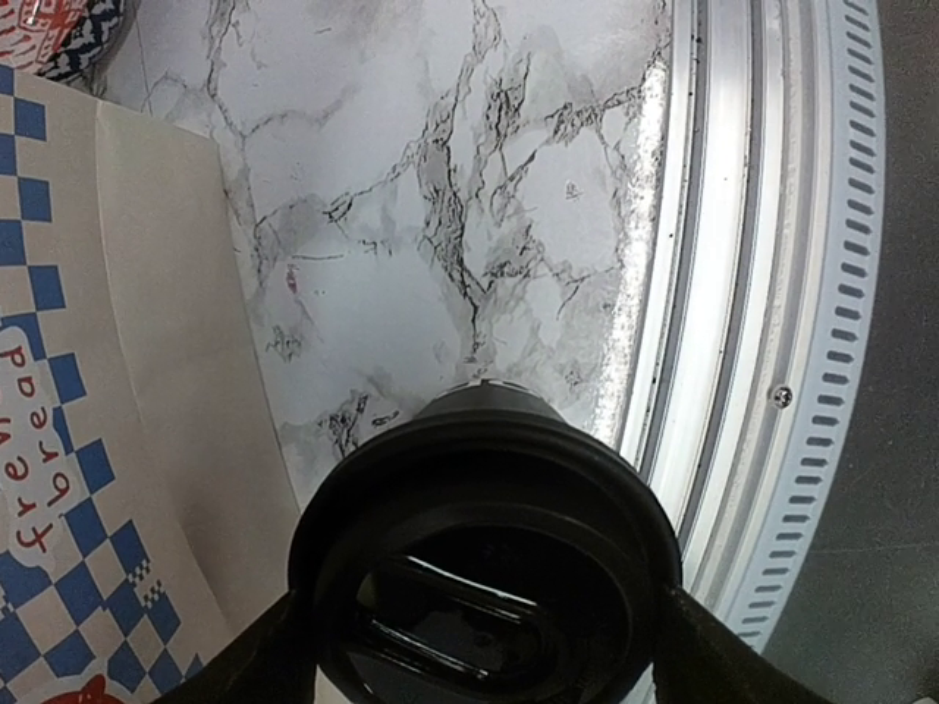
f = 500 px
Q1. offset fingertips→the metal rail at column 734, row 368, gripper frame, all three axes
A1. right by 11 centimeters, then up by 0 centimeters, then forward by 12 centimeters

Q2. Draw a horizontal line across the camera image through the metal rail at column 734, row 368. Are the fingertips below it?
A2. yes

